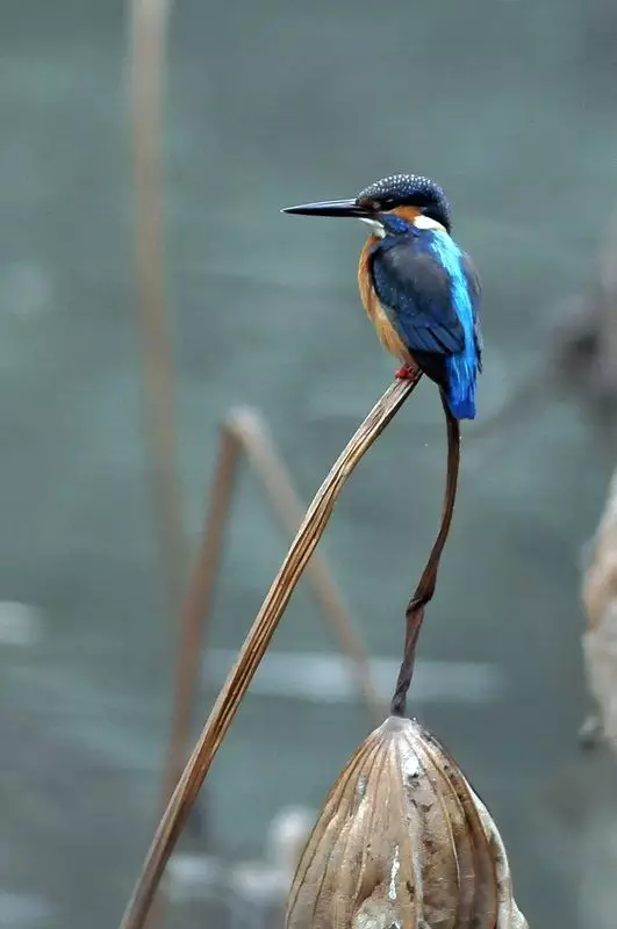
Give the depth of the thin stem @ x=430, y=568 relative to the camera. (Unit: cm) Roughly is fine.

77cm

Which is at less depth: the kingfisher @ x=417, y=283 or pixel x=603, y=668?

The kingfisher @ x=417, y=283

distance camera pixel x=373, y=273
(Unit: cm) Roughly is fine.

82cm

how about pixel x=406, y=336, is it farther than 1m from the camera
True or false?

False

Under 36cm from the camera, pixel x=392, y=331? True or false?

False

